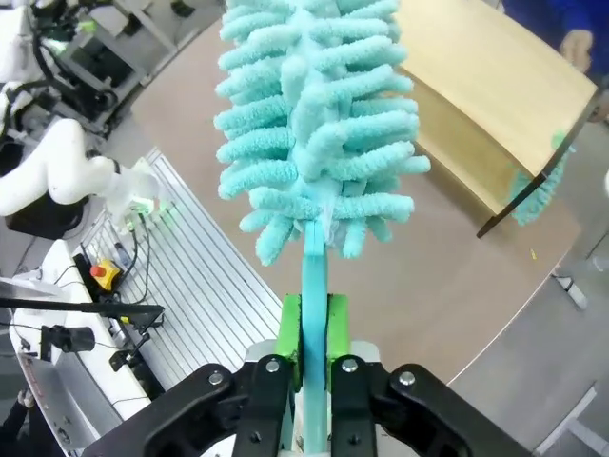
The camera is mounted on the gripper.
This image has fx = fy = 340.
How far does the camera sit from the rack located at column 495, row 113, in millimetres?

348 mm from the camera.

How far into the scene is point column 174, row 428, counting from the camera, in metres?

Point column 174, row 428 sits about 0.082 m away.

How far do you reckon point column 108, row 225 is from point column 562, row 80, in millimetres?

I get 1296 mm.

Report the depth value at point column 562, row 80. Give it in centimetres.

It's about 32.6 cm away.

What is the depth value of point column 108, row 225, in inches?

Roughly 43.0 in from the viewpoint.

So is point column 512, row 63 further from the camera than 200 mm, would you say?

Yes

